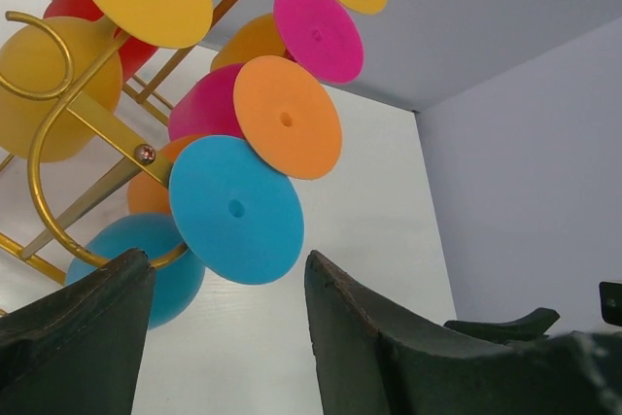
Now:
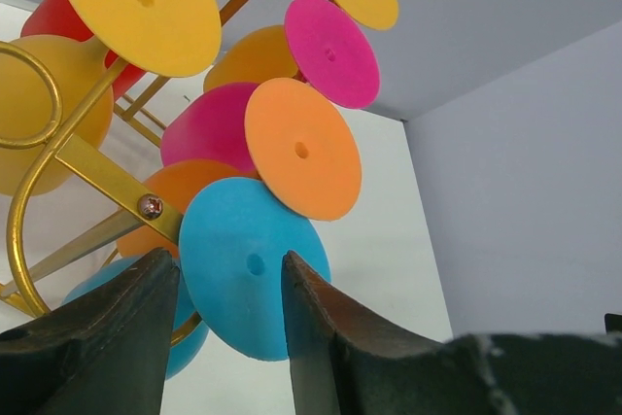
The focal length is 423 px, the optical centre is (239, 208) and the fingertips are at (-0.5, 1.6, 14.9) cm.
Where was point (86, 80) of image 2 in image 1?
[96, 53]
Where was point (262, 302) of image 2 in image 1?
[240, 238]
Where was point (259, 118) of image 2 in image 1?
[246, 89]
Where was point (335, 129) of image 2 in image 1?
[318, 102]
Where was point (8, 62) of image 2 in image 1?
[31, 38]
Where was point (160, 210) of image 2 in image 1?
[153, 157]
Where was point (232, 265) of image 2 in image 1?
[216, 207]
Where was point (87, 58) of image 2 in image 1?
[98, 36]
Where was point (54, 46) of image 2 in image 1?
[70, 25]
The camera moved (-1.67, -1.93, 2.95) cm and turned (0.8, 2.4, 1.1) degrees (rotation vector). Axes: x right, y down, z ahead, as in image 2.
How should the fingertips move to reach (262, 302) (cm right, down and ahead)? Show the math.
Match in image 1: (240, 238)
Lens distortion: small
Corrected for the turn = (240, 238) rotated by (-0.8, -2.4, -1.1) degrees = (223, 244)
Parallax in y = 244 - 302 = -58 px
Pixels from centre = 244 - 208 = 36 px
Depth = (focal length * move down - pixels from centre * move ahead) / parallax = (423 * (-1.93) - 36 * 2.95) / (-58) = (-816.39 - 106.2) / (-58) = -922.59 / (-58) = 15.9 cm
Right of the camera = (x - centre x) * depth / focal length = (262 - 239) * 15.9 / 423 = 0.9 cm
Down from the camera = (y - centre y) * depth / focal length = (302 - 208) * 15.9 / 423 = 3.5 cm
Offset = (right, down, depth) - fingertips = (0.9, 3.5, 15.9) - (-0.5, 1.6, 14.9) = (1.4, 1.9, 1.0) cm
Would the fingertips close on that exact spot? no
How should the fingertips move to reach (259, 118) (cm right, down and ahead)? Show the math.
Match in image 1: (246, 89)
Lens distortion: small
Corrected for the turn = (246, 89) rotated by (-0.8, -2.4, -1.1) degrees = (226, 95)
Parallax in x = 226 - 259 = -33 px
Pixels from centre = 226 - 239 = -13 px
Depth = (focal length * move right - pixels from centre * move ahead) / parallax = (423 * (-1.67) - (-13) * 2.95) / (-33) = (-706.41 - (-38.35)) / (-33) = -668.06 / (-33) = 20.2 cm
Right of the camera = (x - centre x) * depth / focal length = (259 - 239) * 20.2 / 423 = 1.0 cm
Down from the camera = (y - centre y) * depth / focal length = (118 - 208) * 20.2 / 423 = -4.3 cm
Offset = (right, down, depth) - fingertips = (1.0, -4.3, 20.2) - (-0.5, 1.6, 14.9) = (1.5, -5.9, 5.3) cm
Would the fingertips close on that exact spot? no
